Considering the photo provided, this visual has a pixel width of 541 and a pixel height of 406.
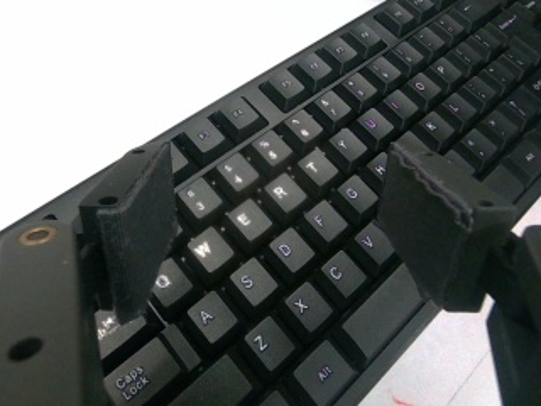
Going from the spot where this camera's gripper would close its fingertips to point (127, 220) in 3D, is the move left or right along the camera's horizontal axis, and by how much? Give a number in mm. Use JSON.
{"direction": "left", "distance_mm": 30}

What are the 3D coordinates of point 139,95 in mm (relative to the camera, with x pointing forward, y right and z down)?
(181, -66, -54)

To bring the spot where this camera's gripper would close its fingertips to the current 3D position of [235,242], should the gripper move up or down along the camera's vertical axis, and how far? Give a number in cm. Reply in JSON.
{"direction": "down", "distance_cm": 2.0}

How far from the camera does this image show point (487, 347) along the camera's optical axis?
15.5cm

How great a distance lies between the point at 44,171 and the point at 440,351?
0.18 metres

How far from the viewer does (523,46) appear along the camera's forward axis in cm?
20.9

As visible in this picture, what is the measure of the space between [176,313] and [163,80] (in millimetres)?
121

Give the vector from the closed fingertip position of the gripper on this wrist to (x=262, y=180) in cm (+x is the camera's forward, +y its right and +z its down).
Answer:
(4.3, -0.3, -0.5)

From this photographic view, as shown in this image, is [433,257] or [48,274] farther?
[433,257]

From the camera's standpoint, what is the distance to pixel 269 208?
0.482 ft

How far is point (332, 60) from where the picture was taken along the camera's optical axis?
7.18 inches

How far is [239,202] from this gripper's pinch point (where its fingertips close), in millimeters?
41

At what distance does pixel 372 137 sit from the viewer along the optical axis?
166 millimetres

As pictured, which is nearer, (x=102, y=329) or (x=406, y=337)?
(x=102, y=329)

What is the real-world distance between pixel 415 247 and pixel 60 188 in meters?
0.14

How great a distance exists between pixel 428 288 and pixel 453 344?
0.08 meters

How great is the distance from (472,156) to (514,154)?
0.02 m

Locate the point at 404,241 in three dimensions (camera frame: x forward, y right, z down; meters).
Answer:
(0.099, 0.036, 0.010)

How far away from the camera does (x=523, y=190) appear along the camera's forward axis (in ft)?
0.56

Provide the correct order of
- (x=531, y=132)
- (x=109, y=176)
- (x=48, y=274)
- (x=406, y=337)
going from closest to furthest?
1. (x=48, y=274)
2. (x=109, y=176)
3. (x=406, y=337)
4. (x=531, y=132)

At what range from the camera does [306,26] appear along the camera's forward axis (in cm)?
22.3

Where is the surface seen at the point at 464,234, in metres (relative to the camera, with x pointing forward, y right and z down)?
(0.076, 0.039, 0.006)

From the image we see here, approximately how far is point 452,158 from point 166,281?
5.27 inches

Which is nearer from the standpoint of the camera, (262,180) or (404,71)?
(262,180)

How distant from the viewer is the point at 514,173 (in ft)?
0.57

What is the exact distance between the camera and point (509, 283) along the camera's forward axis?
0.237 feet

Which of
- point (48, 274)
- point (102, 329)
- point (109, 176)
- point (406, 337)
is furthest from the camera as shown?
point (406, 337)
